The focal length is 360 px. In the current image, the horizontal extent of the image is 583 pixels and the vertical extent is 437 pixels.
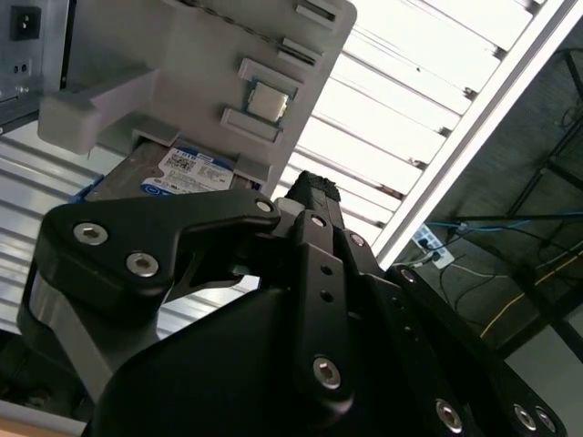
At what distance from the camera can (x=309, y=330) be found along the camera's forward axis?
0.071 metres

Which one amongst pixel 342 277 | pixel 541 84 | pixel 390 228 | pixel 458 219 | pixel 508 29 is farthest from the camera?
pixel 458 219

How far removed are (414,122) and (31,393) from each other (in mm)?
2347

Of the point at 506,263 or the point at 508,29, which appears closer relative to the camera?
the point at 508,29

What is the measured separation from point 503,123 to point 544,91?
14.3 centimetres

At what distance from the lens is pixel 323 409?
0.191 ft

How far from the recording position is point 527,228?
4.412ft

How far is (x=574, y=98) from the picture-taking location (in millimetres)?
1138

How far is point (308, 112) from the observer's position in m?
0.342

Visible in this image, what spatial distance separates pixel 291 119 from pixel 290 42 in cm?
7.2

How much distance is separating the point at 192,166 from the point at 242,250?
0.226 metres

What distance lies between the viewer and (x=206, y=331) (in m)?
0.069

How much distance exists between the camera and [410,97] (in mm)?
342

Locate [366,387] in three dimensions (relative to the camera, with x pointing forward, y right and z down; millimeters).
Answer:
(73, 16, 35)

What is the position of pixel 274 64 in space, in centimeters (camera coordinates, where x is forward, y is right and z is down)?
(31.8, -1.3, -13.5)

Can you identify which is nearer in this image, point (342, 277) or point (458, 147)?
point (342, 277)

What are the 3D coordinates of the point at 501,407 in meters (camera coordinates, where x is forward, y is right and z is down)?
(0.077, 0.046, 0.041)

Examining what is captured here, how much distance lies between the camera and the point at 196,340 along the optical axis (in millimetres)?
66

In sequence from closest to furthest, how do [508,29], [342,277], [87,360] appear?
[87,360]
[342,277]
[508,29]

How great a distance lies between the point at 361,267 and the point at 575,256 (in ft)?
5.441

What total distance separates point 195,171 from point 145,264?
0.246 metres

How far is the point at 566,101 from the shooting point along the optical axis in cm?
114.3

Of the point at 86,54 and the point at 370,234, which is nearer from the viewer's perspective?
the point at 86,54
